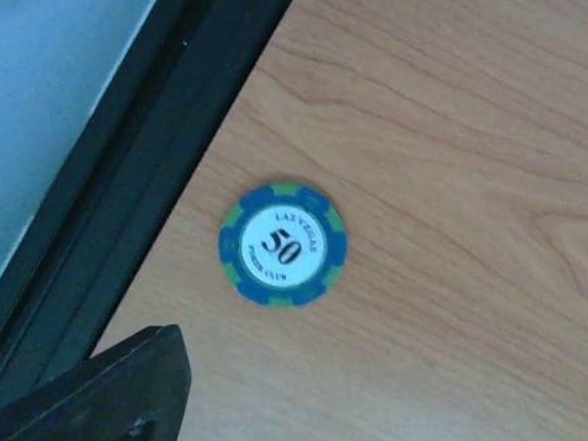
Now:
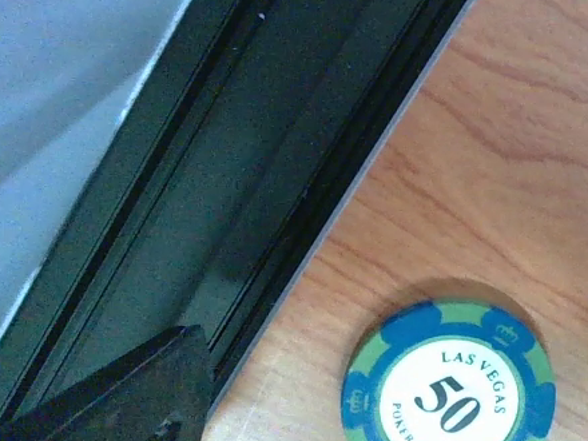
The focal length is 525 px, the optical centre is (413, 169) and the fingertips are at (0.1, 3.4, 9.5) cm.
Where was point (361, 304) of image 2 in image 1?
[228, 189]
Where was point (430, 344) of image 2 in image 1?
[268, 209]
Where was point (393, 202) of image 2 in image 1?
[244, 130]
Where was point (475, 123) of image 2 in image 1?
[287, 84]
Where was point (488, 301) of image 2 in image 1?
[301, 184]
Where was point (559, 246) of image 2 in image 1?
[342, 152]
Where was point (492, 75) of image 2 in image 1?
[294, 58]
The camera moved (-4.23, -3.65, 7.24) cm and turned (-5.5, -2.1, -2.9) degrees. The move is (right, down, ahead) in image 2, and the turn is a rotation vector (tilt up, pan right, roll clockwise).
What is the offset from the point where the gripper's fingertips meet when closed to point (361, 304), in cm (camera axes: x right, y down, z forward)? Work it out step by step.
In image 1: (228, 189)
Lens distortion: small
Without the rotation = (228, 189) rotated by (5.5, 2.1, 2.9) degrees = (250, 130)
Parallax in y = 130 - 304 = -174 px
Pixels from centre = 130 - 169 = -39 px
Depth = (focal length × move down - pixels from centre × move ahead) / parallax = (525 × (-3.65) - (-39) × 7.24) / (-174) = (-1916.25 - (-282.36)) / (-174) = -1633.89 / (-174) = 9.4 cm
Right of the camera = (x - centre x) × depth / focal length = (361 - 413) × 9.4 / 525 = -0.9 cm
Down from the camera = (y - centre y) × depth / focal length = (304 - 169) × 9.4 / 525 = 2.4 cm
From the fingertips = (right, down, depth) - fingertips = (-0.9, 2.4, 9.4) - (0.1, 3.4, 9.5) = (-1.0, -1.0, -0.1) cm
If I closed now, would that point be between the fingertips? yes
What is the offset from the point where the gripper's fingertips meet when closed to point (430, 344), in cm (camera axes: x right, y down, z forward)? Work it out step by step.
In image 1: (268, 209)
Lens distortion: small
Without the rotation = (268, 209) rotated by (5.5, 2.1, 2.9) degrees = (288, 152)
Parallax in y = 152 - 344 = -192 px
Pixels from centre = 152 - 169 = -17 px
Depth = (focal length × move down - pixels from centre × move ahead) / parallax = (525 × (-3.65) - (-17) × 7.24) / (-192) = (-1916.25 - (-123.08)) / (-192) = -1793.17 / (-192) = 9.3 cm
Right of the camera = (x - centre x) × depth / focal length = (430 - 413) × 9.3 / 525 = 0.3 cm
Down from the camera = (y - centre y) × depth / focal length = (344 - 169) × 9.3 / 525 = 3.1 cm
From the fingertips = (right, down, depth) - fingertips = (0.3, 3.1, 9.3) - (0.1, 3.4, 9.5) = (0.2, -0.3, -0.2) cm
If I closed now, would that point be between the fingertips? yes
